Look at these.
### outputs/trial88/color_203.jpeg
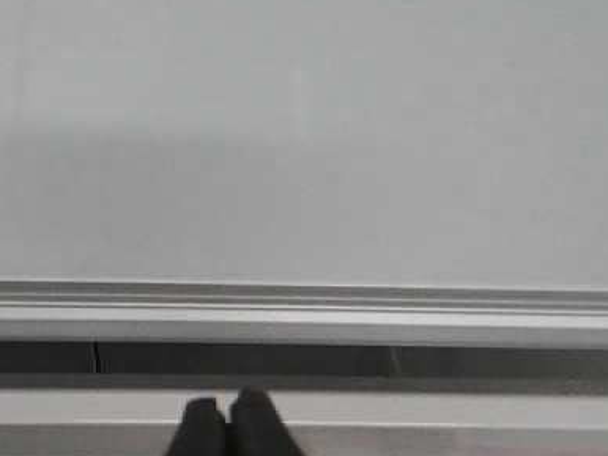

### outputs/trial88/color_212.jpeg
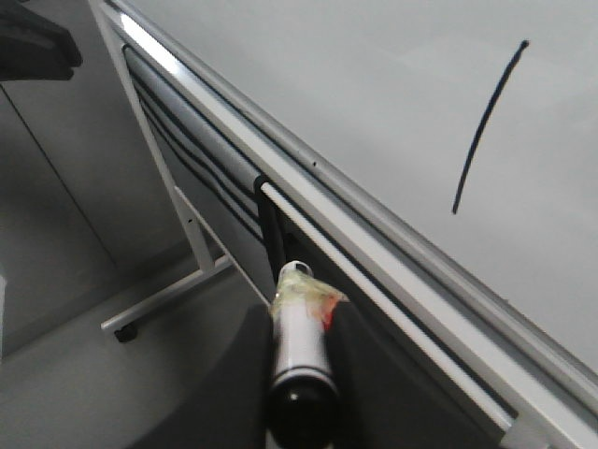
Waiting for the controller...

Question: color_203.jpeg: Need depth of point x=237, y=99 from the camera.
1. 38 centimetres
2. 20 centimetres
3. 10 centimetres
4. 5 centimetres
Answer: 2

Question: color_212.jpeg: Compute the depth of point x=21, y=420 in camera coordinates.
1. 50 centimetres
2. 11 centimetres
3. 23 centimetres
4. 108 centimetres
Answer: 4

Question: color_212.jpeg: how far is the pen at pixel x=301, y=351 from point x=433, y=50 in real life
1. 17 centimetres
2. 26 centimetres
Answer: 1

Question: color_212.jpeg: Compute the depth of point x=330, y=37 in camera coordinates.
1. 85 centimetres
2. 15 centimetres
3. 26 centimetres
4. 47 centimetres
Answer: 3

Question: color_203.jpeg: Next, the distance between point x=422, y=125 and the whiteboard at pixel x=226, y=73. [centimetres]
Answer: 5 centimetres

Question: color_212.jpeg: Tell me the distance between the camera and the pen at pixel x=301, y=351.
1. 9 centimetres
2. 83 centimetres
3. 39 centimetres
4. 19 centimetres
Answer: 1

